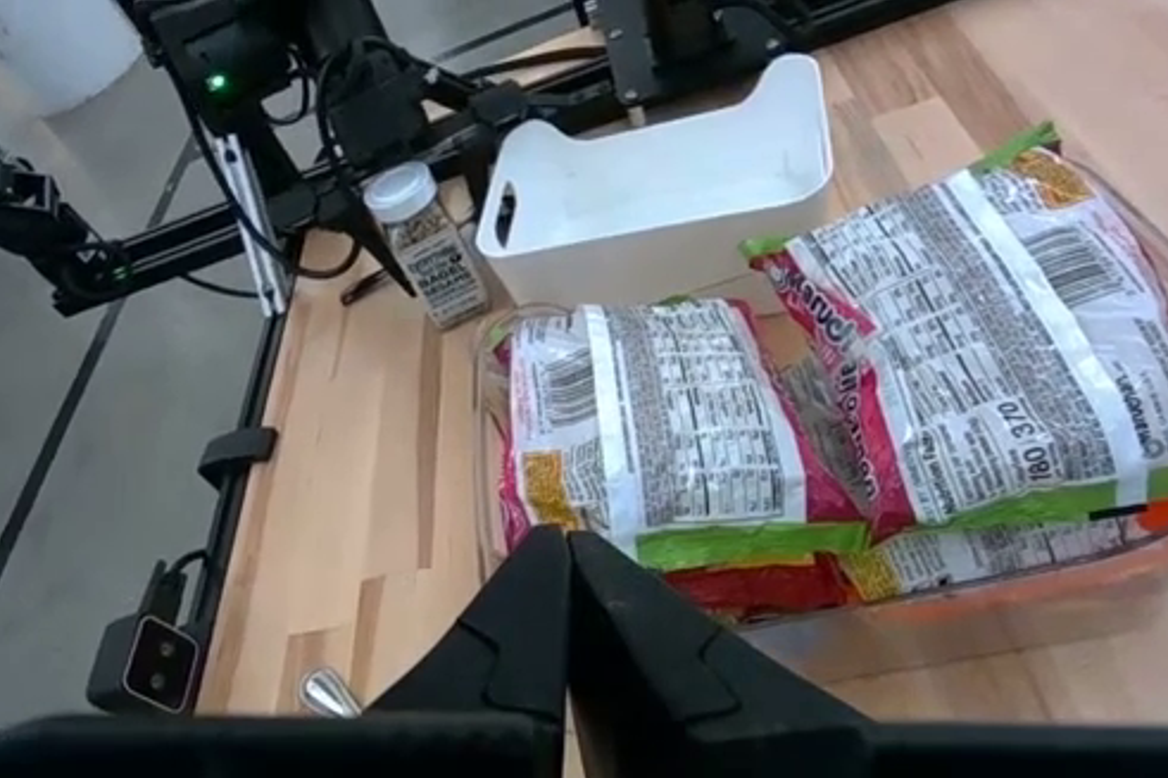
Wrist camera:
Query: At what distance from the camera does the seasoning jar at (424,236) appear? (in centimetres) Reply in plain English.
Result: Looking through the camera, the seasoning jar at (424,236) is about 48.0cm away.
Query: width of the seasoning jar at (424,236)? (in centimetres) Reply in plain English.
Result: From the image, the width of the seasoning jar at (424,236) is estimated at 4.2cm.
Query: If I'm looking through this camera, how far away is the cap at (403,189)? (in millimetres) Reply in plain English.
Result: The depth of the cap at (403,189) is 466mm.
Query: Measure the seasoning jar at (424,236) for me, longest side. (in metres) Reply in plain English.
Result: In the real world, the longest dimension of the seasoning jar at (424,236) is about 0.110m.
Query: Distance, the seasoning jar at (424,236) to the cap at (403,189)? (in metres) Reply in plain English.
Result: Measured in 3D, the distance from the seasoning jar at (424,236) to the cap at (403,189) is 0.031m.
